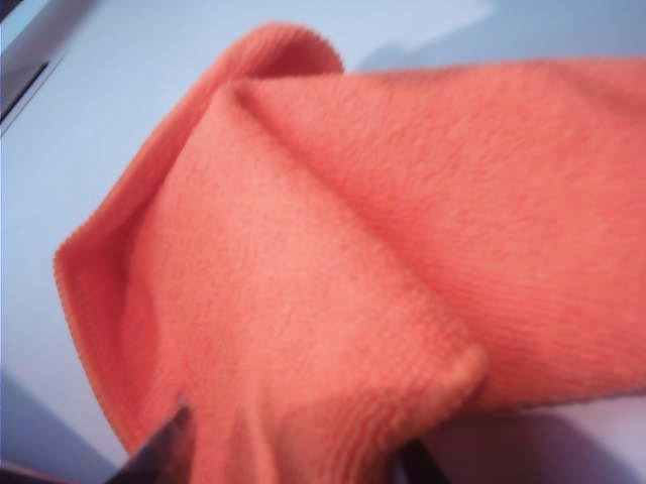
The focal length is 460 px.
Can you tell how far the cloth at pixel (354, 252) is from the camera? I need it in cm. About 9.7 cm.
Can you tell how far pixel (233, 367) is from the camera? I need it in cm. About 12.3 cm.
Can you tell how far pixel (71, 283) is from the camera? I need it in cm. About 14.4 cm.
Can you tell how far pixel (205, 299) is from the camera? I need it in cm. About 13.2 cm.
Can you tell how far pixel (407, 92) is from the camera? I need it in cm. About 12.8 cm.
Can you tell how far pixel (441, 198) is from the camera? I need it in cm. About 11.7 cm.
